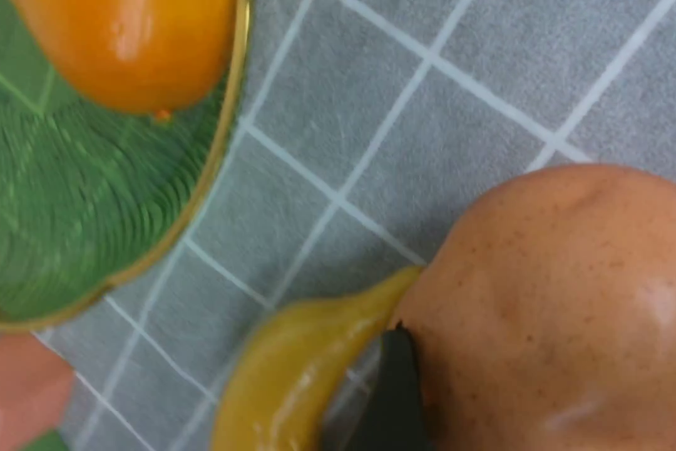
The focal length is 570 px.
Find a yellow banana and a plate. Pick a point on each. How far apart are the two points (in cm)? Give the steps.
Yellow banana: pixel (308, 343), depth ~ 16.4 cm
Plate: pixel (69, 182), depth ~ 22.0 cm
Offset in the image plane ~ 10.9 cm
Depth offset = 22.0 - 16.4 = 5.6 cm
Distance = sqrt(offset in the image plane**2 + depth offset**2) = sqrt(10.9**2 + 5.6**2) = 12.3 cm
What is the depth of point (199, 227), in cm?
20.1
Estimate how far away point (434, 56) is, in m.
0.15
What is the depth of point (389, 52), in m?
0.15
